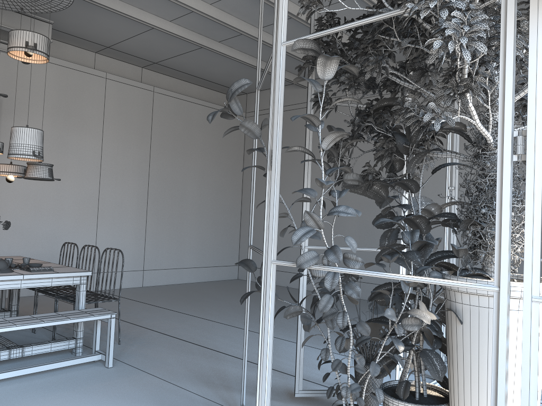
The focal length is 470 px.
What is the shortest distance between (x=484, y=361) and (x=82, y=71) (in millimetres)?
7737

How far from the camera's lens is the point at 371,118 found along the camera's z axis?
2987 millimetres

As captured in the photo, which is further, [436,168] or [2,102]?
[2,102]

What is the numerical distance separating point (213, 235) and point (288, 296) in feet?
8.16

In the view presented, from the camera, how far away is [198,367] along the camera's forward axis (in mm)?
4235

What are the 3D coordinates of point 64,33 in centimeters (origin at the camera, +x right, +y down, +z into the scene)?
(-343, -283, 780)

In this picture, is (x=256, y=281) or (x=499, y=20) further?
(x=256, y=281)

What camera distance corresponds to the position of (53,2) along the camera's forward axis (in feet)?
17.1

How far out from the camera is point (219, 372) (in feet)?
13.4

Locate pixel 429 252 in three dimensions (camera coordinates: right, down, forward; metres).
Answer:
(0.76, 0.24, 2.26)

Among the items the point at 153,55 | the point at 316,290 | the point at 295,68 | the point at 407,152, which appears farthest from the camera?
the point at 153,55

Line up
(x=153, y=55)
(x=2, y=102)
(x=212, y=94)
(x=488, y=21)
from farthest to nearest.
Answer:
(x=212, y=94) → (x=153, y=55) → (x=2, y=102) → (x=488, y=21)

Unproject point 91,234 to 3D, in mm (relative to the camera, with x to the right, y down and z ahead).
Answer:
(-3125, 557, 8163)

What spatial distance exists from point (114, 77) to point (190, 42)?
5.94 feet

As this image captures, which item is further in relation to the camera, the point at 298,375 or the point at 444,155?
the point at 298,375

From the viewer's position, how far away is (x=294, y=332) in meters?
5.74

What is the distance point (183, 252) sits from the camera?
965cm

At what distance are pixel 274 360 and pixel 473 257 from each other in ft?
8.51

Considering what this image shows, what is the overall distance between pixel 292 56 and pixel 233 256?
4748mm

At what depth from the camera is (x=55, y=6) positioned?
5.32 m

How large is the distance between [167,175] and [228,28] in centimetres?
347

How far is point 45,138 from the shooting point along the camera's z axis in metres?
7.57

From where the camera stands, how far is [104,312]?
13.6 ft
